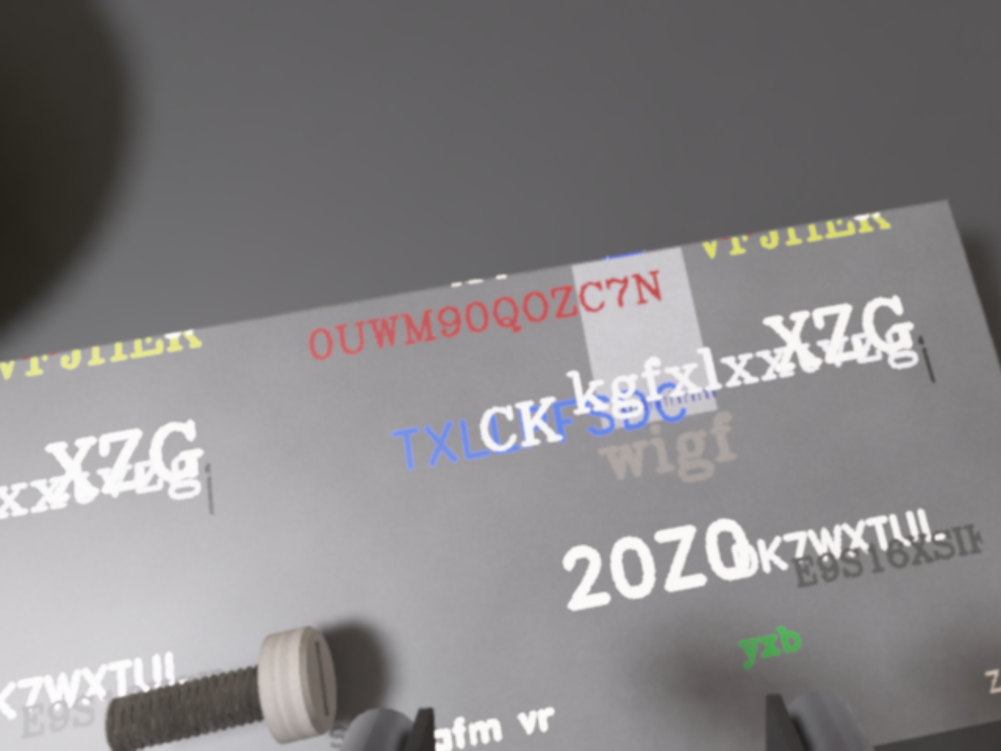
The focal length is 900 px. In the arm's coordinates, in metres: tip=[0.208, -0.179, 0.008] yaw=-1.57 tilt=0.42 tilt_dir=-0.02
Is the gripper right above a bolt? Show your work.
Bolt: pixel (235, 698)
Spot straight below the gripper: (597, 699)
Error right in the image ~ -0.063 m
Error up in the image ~ 0.003 m
Image right, in the arm's axes = (cos(yaw), sin(yaw)) = (cos(-1.57), sin(-1.57)) = (0.001, -1.000)
Image up, in the arm's axes = (-sin(yaw), cos(yaw)) = (1.000, 0.001)
Move = error right * image right + error up * image up = -0.063 * (0.001, -1.000) + 0.003 * (1.000, 0.001) = (0.003, 0.063) m
Target = tip + move = (0.208, -0.179) + (0.003, 0.063) = (0.211, -0.116) m
Distance to move = sqrt(0.003**2 + 0.063**2) = 0.063 m
Lined up (within 0.02 m)? 0.063 >= 0.02, so no
